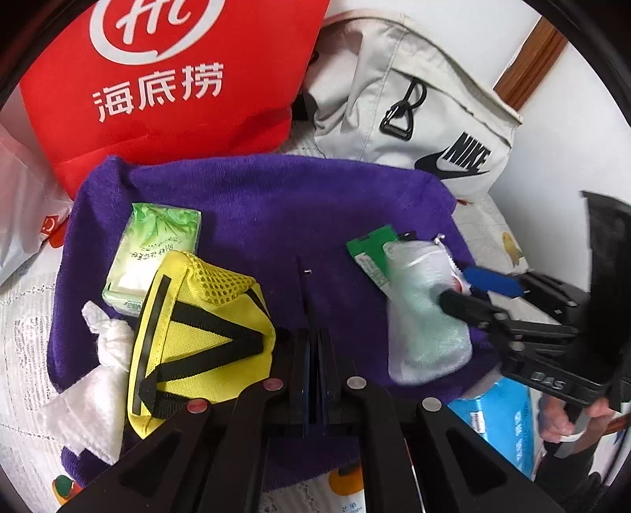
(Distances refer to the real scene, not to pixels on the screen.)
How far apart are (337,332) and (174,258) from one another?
0.373 feet

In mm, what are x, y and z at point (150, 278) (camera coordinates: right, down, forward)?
(-90, 3, 115)

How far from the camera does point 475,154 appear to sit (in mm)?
216

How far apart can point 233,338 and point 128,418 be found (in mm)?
76

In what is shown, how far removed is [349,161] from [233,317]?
163mm

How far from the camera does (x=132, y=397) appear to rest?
86mm

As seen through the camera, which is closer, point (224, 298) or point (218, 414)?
point (218, 414)

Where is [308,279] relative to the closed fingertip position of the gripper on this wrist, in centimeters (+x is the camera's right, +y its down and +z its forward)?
(-0.2, -3.1, 4.4)

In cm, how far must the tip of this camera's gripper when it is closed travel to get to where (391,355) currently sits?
7.1

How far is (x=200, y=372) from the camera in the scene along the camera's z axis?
0.104 m

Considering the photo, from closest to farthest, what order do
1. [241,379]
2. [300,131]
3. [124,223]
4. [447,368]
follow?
1. [241,379]
2. [124,223]
3. [447,368]
4. [300,131]

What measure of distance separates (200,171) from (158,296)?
9.9cm

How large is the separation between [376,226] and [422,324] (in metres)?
0.098

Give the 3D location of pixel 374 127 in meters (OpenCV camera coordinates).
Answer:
(0.057, -0.133, 0.186)

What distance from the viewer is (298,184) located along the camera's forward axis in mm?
192

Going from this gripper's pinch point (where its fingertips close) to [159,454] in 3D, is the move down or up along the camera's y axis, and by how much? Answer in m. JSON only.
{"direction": "down", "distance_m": 0.017}

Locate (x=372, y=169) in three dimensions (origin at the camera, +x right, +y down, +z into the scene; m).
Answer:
(0.057, -0.097, 0.205)

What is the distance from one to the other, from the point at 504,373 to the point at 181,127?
0.267m

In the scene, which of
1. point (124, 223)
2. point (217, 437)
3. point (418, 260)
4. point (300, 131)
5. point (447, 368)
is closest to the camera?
point (217, 437)

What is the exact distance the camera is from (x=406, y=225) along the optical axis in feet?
0.748

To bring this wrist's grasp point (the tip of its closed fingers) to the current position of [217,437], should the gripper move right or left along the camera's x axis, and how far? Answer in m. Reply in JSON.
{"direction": "left", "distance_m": 0.030}

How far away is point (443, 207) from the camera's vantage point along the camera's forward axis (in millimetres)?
219

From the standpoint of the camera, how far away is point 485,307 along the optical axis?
12.5 centimetres

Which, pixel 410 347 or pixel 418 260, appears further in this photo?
pixel 418 260

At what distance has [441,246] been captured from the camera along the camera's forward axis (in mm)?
210

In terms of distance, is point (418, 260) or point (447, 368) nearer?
point (447, 368)

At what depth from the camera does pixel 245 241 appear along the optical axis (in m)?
0.172
